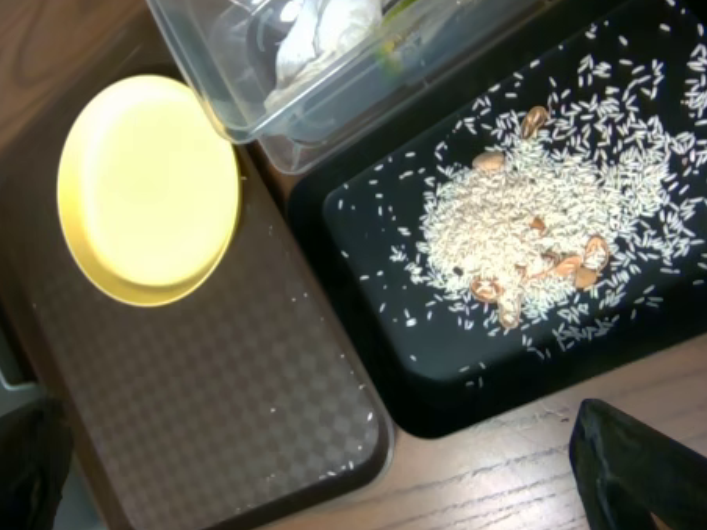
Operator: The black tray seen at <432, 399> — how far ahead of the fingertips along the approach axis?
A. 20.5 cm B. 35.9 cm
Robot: A
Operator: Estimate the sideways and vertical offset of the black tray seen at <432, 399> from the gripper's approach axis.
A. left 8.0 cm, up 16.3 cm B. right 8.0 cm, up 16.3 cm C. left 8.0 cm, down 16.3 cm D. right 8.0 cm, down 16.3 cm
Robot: D
